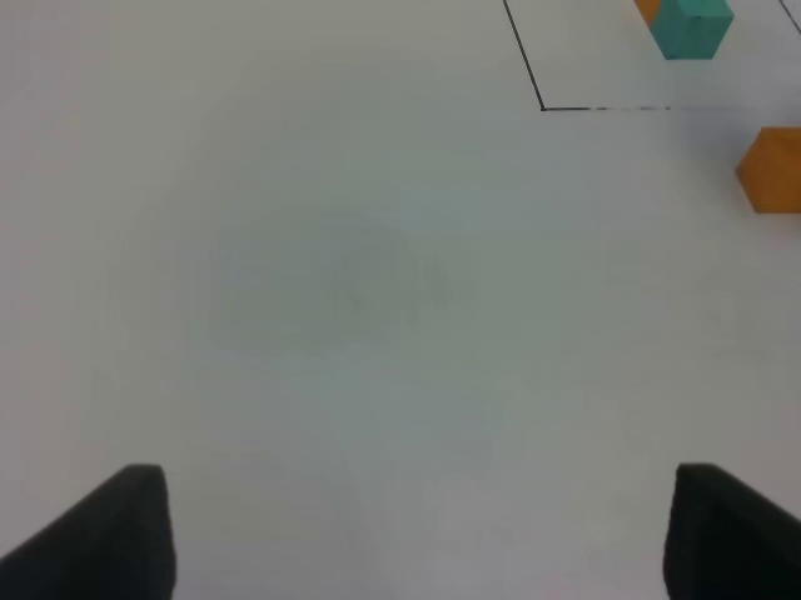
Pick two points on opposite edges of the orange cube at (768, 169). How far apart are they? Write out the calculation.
Actual size ~ 5.3 cm
Endpoints: (768, 128), (768, 213)
Size in pixels = 213 - 128 = 85 px
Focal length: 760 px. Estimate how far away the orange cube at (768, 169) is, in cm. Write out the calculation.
Depth = focal length * actual size / size in pixels = 760 * 5.3 / 85 = 47.4 cm
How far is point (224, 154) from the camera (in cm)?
46.9
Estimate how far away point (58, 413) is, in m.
0.36
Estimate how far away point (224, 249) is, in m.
0.43
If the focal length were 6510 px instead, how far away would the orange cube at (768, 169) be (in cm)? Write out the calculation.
Depth = focal length * actual size / size in pixels = 6510 * 5.3 / 85 = 405.9 cm
